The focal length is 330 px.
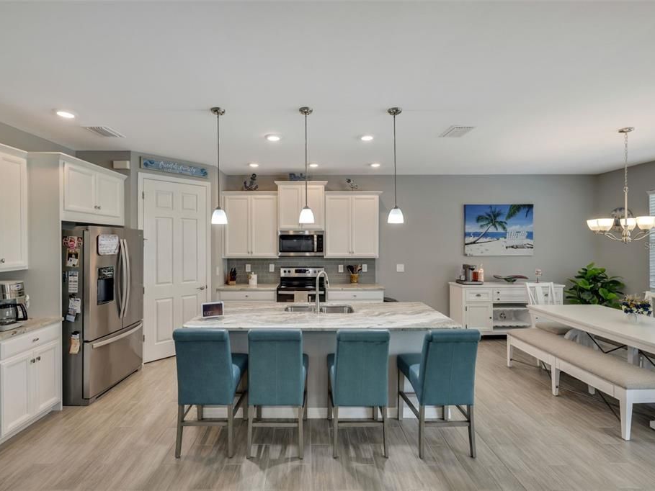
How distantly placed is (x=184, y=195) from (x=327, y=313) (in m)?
2.84

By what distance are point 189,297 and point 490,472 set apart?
393 centimetres

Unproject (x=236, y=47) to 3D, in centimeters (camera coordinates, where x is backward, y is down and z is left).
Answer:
(-198, -118, 54)

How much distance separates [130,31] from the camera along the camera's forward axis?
1.81 m

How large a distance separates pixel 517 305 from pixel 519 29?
4701 millimetres

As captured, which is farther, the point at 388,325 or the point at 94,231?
the point at 94,231

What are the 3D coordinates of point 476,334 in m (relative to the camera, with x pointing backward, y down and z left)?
(-2.37, 0.62, -1.04)

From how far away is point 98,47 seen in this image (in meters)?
1.96

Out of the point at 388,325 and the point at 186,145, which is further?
the point at 186,145

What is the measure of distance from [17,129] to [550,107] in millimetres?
5019

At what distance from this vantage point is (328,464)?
2.38 meters

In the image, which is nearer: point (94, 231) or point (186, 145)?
point (94, 231)

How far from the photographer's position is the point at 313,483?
218 centimetres

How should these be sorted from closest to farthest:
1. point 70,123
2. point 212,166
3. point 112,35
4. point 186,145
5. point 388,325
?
point 112,35
point 388,325
point 70,123
point 186,145
point 212,166

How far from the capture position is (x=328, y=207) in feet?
17.6

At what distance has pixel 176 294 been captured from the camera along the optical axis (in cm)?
451

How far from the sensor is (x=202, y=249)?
4779mm

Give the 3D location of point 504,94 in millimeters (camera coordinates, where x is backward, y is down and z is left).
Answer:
(-2691, -1192, -1390)

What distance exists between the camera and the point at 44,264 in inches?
121

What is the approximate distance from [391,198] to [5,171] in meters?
4.90

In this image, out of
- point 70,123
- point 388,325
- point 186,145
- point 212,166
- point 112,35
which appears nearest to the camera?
point 112,35

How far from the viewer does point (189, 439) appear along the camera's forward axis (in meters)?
2.66

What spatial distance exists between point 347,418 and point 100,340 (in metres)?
2.56
